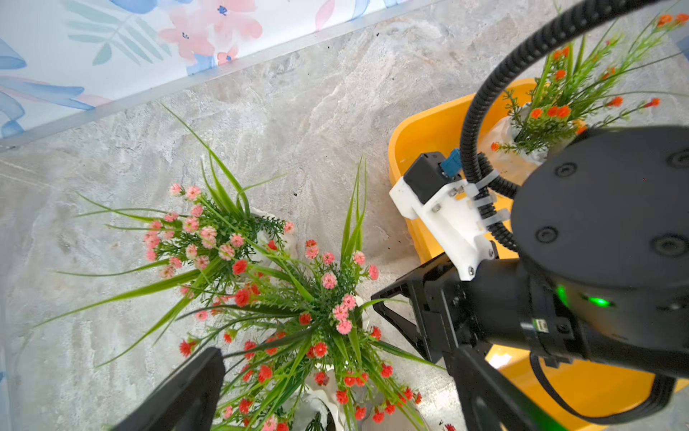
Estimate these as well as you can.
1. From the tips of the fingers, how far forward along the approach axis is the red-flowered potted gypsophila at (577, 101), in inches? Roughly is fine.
8 inches
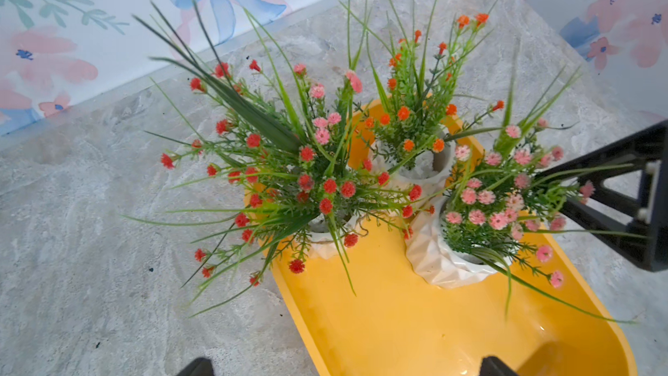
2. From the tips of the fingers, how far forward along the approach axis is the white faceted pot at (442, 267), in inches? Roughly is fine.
6 inches
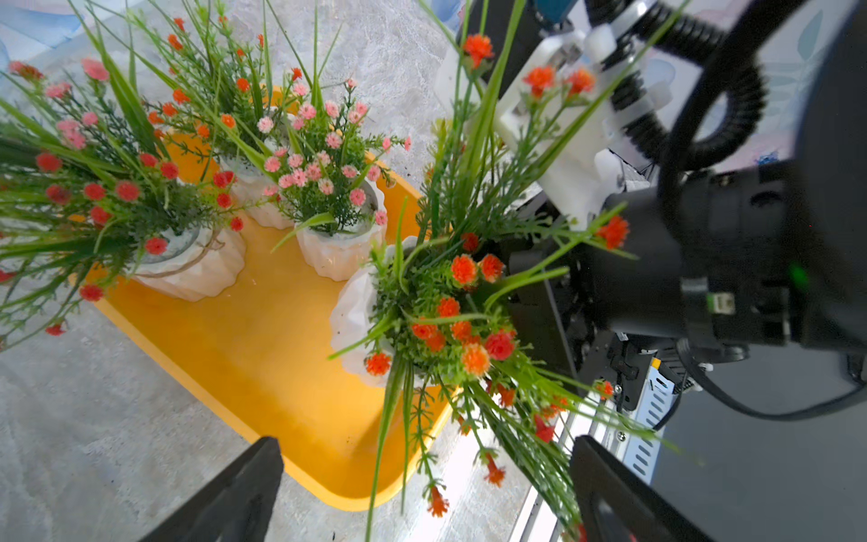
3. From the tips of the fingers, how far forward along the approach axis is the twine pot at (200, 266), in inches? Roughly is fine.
7 inches
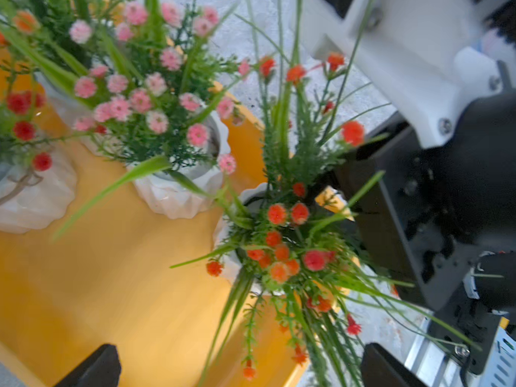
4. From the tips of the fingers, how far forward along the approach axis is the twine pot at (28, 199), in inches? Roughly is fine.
5 inches
